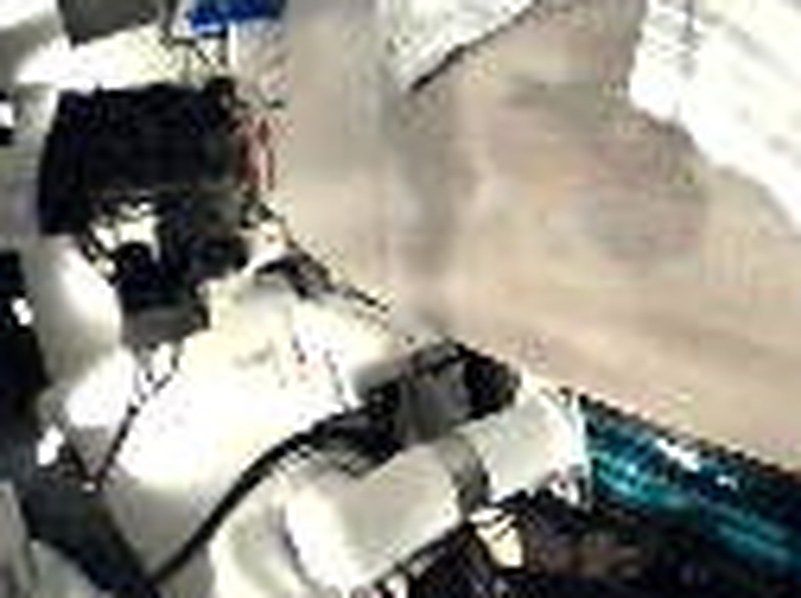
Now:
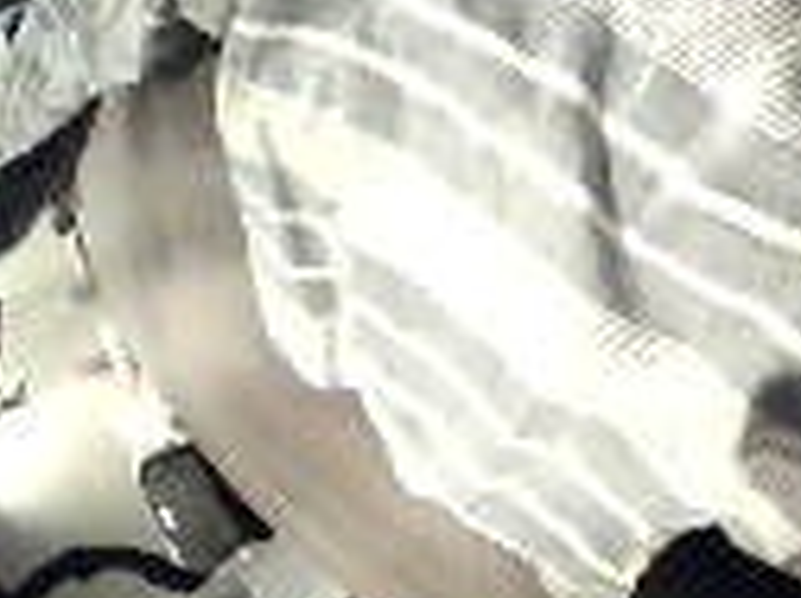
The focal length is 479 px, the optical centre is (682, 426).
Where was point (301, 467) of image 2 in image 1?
[589, 261]
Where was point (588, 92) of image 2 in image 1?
out of view
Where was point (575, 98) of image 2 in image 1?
out of view
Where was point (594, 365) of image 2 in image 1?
out of view
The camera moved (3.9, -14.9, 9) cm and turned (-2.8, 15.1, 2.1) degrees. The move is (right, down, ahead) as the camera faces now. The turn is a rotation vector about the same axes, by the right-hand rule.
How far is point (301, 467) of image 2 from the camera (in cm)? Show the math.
In image 1: (589, 261)
Lens distortion: too large to triangulate
Estimated depth ~ 20.1 cm
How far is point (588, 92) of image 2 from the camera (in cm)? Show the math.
In image 1: out of view, so can't triangulate
Estimated depth ~ 6.3 cm
